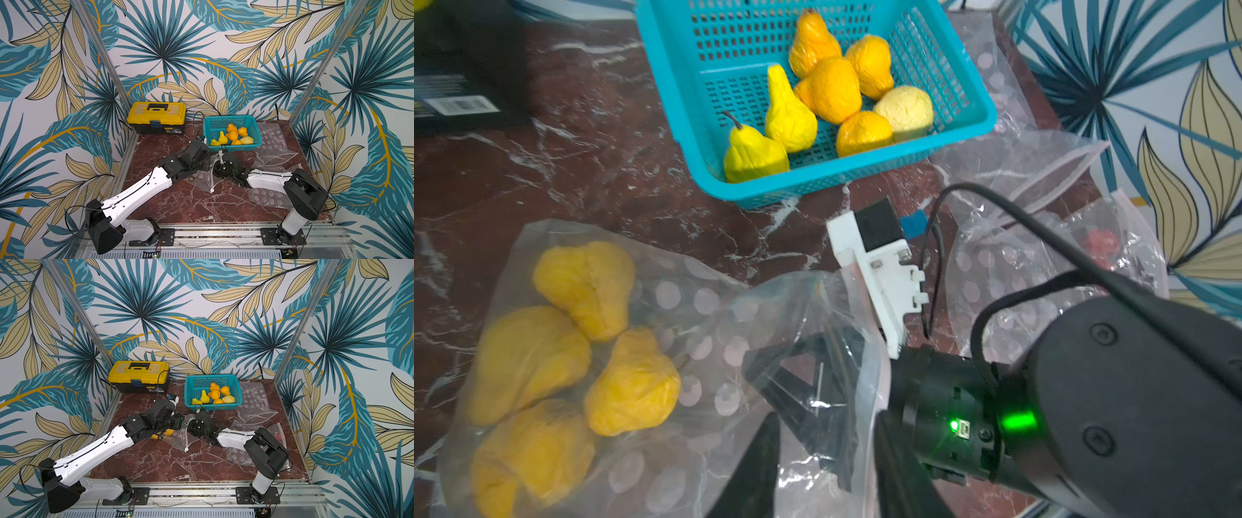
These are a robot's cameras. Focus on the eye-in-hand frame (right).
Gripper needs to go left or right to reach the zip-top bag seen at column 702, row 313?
The zip-top bag seen at column 702, row 313 lies to the gripper's left.
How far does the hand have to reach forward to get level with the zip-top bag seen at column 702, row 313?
The gripper's remaining advance to be level with the zip-top bag seen at column 702, row 313 is 0.188 m.
